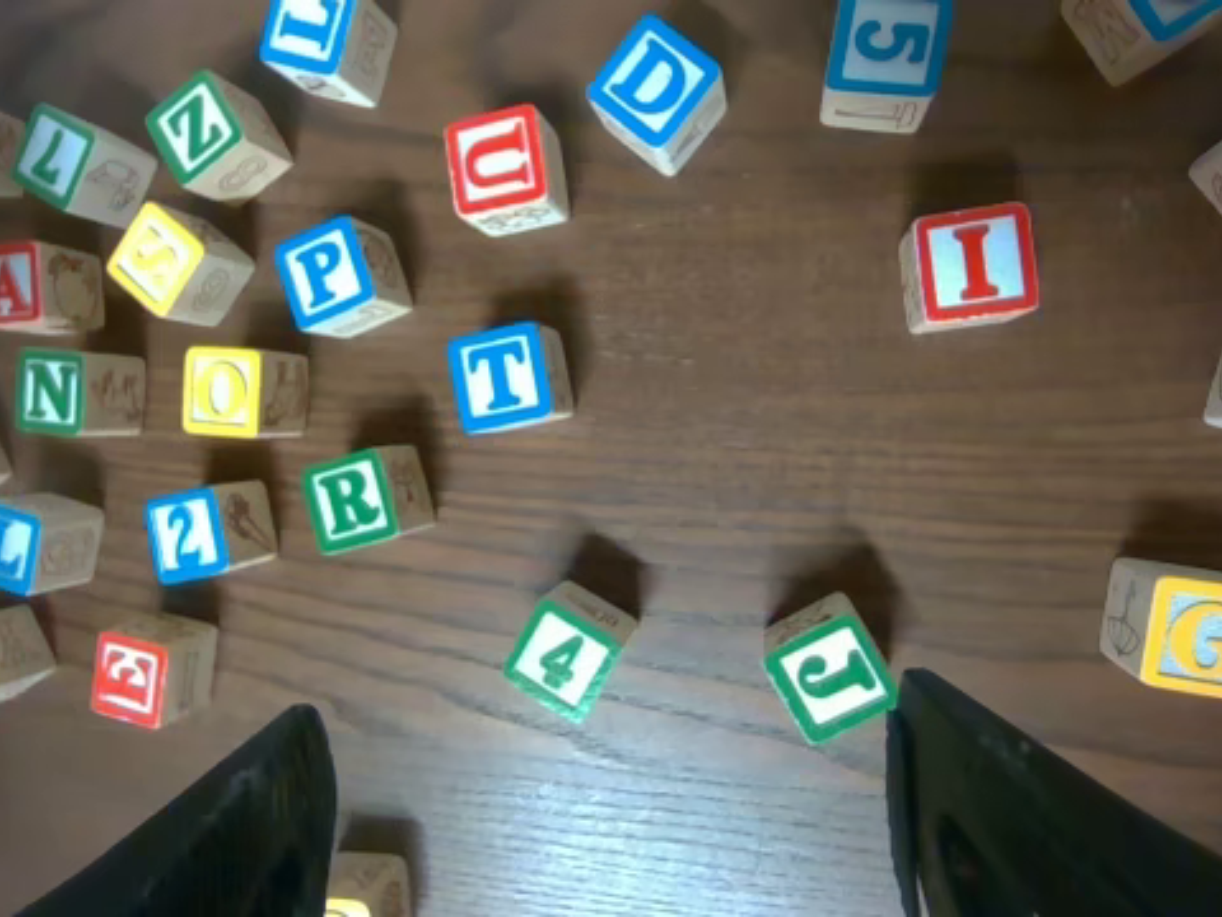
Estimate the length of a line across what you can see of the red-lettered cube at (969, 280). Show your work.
Real size: about 3.1 cm
Edges: (961, 213), (975, 324)
Size in the image = sqrt((975 - 961)^2 + (324 - 213)^2) = 112 px
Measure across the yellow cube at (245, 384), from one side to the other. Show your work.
Real size: about 2.9 cm
Edges: (245, 350), (245, 436)
Size in the image = 436 - 350 = 86 px
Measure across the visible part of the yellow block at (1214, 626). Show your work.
Real size: about 2.9 cm
Edges: (1203, 693), (1221, 585)
Size in the image = sqrt((1221 - 1203)^2 + (693 - 585)^2) = 109 px
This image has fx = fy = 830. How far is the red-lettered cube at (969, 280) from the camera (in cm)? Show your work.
Distance = focal length * real size / size in the image = 830 * 3.1 / 112 = 23.0 cm
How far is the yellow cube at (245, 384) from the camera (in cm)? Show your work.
Distance = focal length * real size / size in the image = 830 * 2.9 / 86 = 28.0 cm
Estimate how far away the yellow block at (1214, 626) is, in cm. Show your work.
Distance = focal length * real size / size in the image = 830 * 2.9 / 109 = 22.1 cm
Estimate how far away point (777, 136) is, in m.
0.265
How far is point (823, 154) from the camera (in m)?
0.262
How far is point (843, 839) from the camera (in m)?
0.269
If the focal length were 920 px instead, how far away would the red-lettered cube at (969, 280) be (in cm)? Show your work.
Distance = focal length * real size / size in the image = 920 * 3.1 / 112 = 25.5 cm
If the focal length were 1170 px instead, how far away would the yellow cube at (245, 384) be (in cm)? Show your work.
Distance = focal length * real size / size in the image = 1170 * 2.9 / 86 = 39.5 cm
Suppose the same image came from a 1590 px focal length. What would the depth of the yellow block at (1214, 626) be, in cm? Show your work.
Distance = focal length * real size / size in the image = 1590 * 2.9 / 109 = 42.3 cm
